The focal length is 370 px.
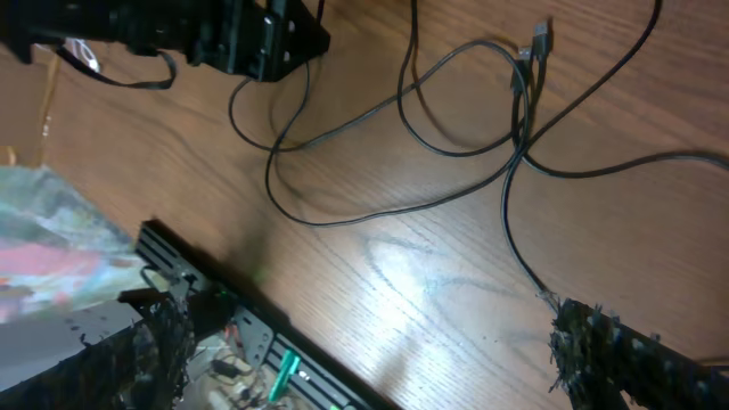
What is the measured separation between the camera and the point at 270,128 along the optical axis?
496 millimetres

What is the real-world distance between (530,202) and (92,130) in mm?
736

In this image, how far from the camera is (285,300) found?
0.510m

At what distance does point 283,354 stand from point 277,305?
0.065 metres

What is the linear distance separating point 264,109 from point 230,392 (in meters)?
0.399

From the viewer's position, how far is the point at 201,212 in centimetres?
56.6

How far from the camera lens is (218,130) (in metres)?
0.537

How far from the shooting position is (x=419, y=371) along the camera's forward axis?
43.3 cm

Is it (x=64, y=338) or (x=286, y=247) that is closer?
(x=64, y=338)

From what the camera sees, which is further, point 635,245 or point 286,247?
point 286,247

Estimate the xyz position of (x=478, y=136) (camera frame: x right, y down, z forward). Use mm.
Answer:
(122, -70, 383)

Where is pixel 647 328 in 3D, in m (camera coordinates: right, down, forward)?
(0.262, 0.115, 0.334)

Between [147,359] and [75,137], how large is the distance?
2.645ft

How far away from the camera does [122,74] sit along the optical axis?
62.1 centimetres

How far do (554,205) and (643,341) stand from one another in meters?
0.320

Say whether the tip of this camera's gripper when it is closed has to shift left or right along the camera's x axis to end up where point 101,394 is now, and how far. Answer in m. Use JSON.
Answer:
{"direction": "left", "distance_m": 0.047}

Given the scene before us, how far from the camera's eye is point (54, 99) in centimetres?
71.5

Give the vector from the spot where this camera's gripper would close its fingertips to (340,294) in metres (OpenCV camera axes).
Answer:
(-0.027, 0.081, 0.376)

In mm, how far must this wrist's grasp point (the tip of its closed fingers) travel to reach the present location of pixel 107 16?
236

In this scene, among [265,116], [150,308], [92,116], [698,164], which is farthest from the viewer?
[92,116]

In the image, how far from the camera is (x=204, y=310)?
1.628 feet

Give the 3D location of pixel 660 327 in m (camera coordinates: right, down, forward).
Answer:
(0.270, 0.112, 0.330)

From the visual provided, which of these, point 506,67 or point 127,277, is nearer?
point 506,67

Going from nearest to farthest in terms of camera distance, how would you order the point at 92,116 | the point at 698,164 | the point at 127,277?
the point at 698,164
the point at 92,116
the point at 127,277

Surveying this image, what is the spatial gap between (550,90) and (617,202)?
0.121 metres

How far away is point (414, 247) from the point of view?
1.391ft

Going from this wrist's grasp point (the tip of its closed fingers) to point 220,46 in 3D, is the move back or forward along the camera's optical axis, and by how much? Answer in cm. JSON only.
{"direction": "forward", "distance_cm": 16.9}
